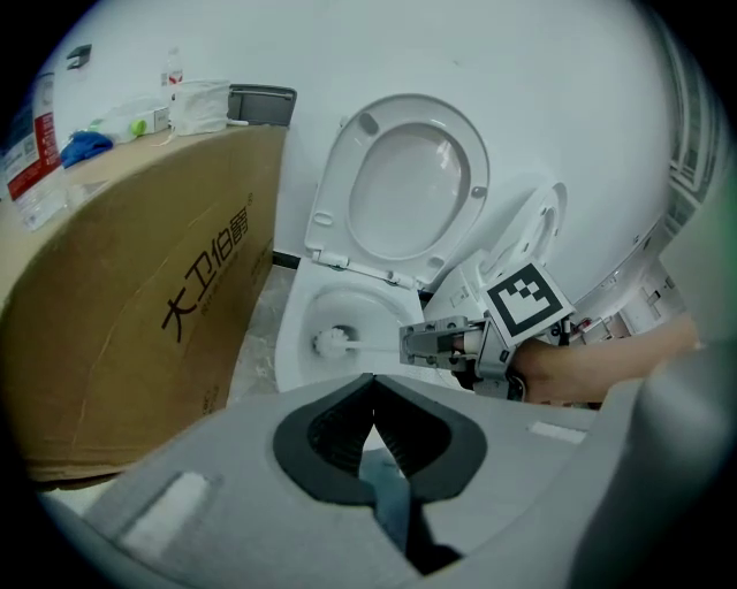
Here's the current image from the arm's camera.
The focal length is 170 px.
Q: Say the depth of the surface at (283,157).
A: 46.3 cm
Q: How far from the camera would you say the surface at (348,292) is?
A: 48.4 cm
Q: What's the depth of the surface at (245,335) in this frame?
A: 57.8 cm
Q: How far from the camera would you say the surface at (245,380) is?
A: 48.9 cm
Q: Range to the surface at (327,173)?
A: 27.4 cm
